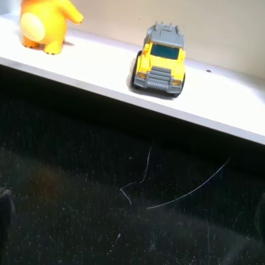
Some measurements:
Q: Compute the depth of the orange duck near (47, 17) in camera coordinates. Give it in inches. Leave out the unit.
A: 13.2
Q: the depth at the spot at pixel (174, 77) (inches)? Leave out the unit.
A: 11.4
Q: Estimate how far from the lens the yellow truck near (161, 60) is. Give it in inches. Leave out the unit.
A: 11.5
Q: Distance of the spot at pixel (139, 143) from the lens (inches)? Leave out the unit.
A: 15.2
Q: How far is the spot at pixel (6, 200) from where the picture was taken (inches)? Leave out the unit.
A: 3.7
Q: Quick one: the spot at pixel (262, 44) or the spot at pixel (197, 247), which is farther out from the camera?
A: spot at pixel (262, 44)
